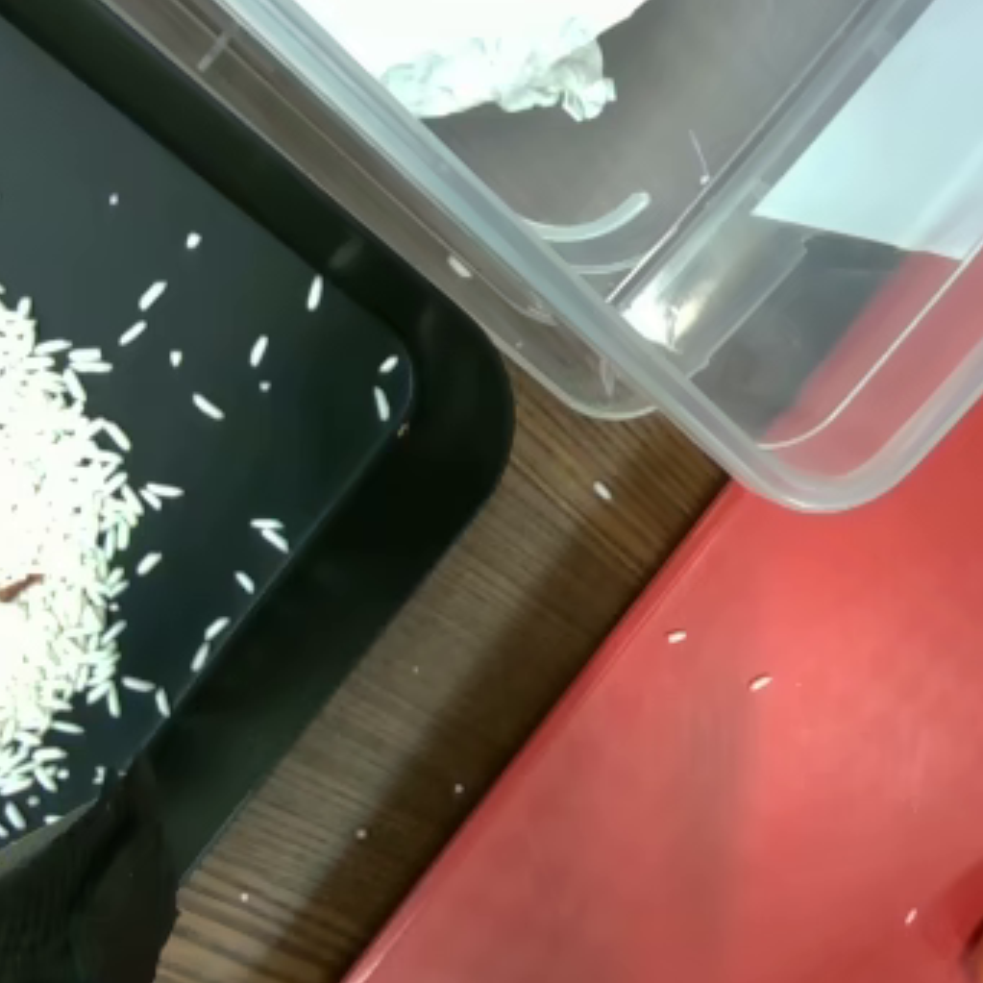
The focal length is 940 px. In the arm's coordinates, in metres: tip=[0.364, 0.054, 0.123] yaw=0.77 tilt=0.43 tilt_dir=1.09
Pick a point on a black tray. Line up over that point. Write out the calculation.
Black tray: pixel (361, 425)
Spot straight below the gripper: (380, 491)
Offset right in the picture ~ -0.003 m
Offset up in the picture ~ 0.014 m
Picture right, in the arm's axes = (cos(yaw), sin(yaw)) = (cos(0.77), sin(0.77)) = (0.718, 0.696)
Picture up, in the arm's axes = (-sin(yaw), cos(yaw)) = (-0.696, 0.718)
Move = offset right * picture right + offset up * picture up = -0.003 * (0.718, 0.696) + 0.014 * (-0.696, 0.718) = (-0.012, 0.008) m
New position = tip + move = (0.364, 0.054) + (-0.012, 0.008) = (0.352, 0.062) m
Distance to move = sqrt((-0.012)**2 + 0.008**2) = 0.014 m
Lined up already (within 0.02 m)? 0.014 < 0.02, so yes
